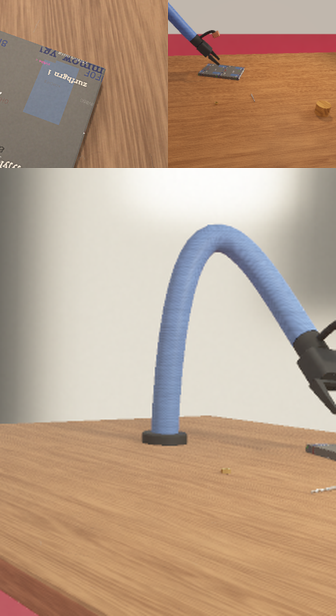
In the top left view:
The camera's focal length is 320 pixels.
The distance between the camera and the spot at pixel (89, 100) comes out to twenty-two centimetres.
The spot at pixel (26, 81) lies at roughly twenty-two centimetres from the camera.
Along the camera's viewing axis, the spot at pixel (46, 113) is twenty-one centimetres out.
From the viewpoint of this photo, the spot at pixel (116, 121) is twenty-three centimetres away.
In this image, the depth of the spot at pixel (6, 10) is roughly twenty-six centimetres.
Seen from the camera, the spot at pixel (98, 151) lies at a depth of twenty-two centimetres.
